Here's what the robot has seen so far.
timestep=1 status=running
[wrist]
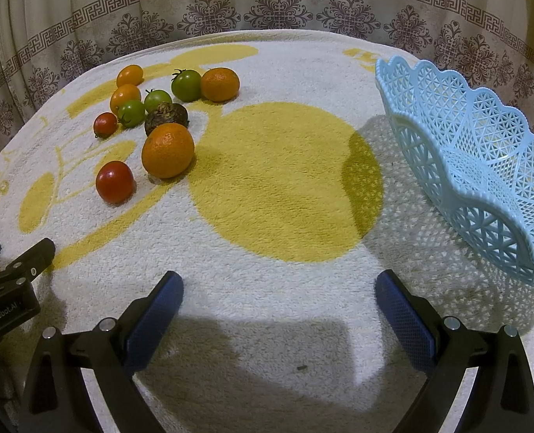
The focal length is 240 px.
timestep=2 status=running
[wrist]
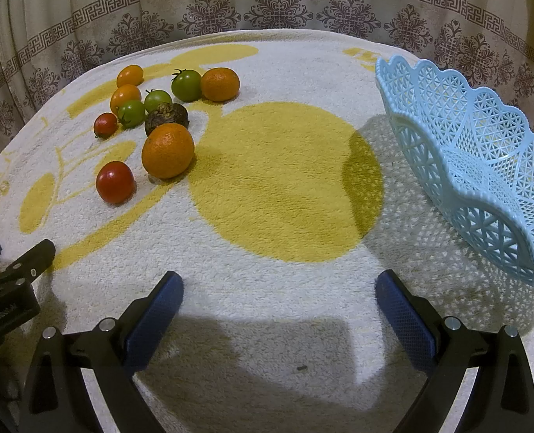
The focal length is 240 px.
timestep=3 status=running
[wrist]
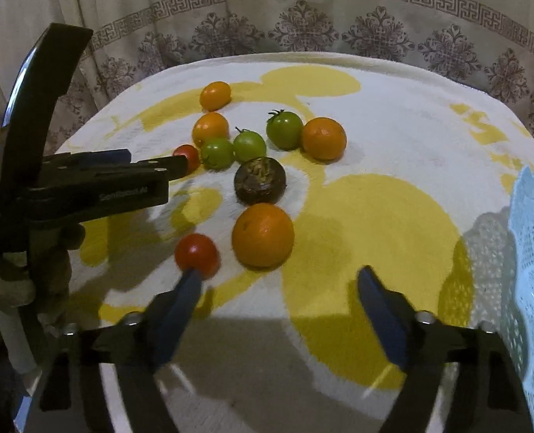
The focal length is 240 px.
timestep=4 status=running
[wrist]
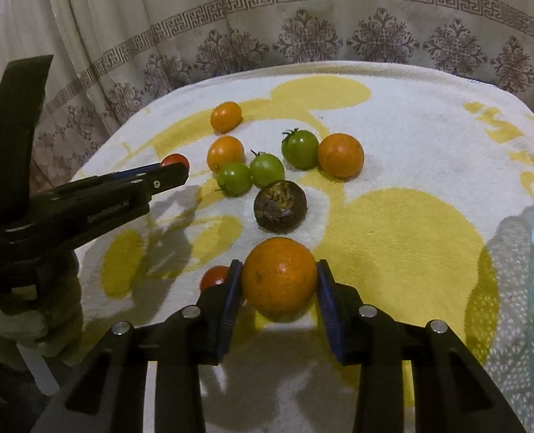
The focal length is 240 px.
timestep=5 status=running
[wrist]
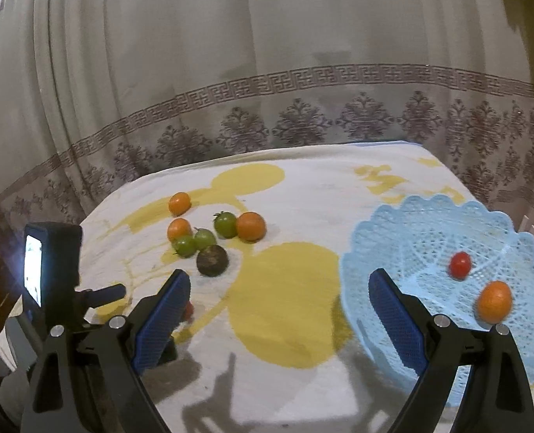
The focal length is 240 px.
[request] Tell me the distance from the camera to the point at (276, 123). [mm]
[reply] approx. 551mm
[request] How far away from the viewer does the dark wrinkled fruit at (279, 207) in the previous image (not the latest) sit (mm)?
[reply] approx. 168mm
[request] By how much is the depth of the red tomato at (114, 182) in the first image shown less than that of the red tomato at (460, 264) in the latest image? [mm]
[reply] 37mm
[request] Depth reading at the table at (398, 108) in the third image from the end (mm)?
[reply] approx. 237mm
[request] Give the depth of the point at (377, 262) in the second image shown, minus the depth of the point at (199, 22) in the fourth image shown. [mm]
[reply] -268mm
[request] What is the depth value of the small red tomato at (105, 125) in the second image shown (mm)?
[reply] approx. 190mm
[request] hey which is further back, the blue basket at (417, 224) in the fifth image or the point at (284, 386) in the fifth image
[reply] the blue basket at (417, 224) in the fifth image
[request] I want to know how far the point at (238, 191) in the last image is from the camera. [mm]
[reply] approx. 422mm
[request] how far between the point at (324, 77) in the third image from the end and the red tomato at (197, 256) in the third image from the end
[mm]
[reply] approx. 313mm
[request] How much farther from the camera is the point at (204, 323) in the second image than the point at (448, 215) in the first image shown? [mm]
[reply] 24mm
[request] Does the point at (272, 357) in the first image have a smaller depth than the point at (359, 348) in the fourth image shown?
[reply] nope
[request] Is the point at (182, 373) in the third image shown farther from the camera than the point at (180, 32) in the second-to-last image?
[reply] nope
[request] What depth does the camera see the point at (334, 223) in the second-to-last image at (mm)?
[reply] approx. 172mm
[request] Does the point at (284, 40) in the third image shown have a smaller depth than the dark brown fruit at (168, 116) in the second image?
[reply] nope
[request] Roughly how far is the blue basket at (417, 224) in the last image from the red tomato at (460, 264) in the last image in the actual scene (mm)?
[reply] approx. 64mm
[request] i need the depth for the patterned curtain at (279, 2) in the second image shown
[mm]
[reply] approx. 348mm
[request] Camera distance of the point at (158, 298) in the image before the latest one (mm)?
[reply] approx. 166mm
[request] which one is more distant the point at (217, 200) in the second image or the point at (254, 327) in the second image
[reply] the point at (217, 200) in the second image
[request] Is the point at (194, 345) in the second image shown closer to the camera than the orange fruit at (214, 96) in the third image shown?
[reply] yep
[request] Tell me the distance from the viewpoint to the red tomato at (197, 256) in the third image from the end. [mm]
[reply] approx. 141mm
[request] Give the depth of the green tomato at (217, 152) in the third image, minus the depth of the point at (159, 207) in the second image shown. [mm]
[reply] 55mm
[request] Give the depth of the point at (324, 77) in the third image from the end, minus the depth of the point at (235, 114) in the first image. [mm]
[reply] 105mm
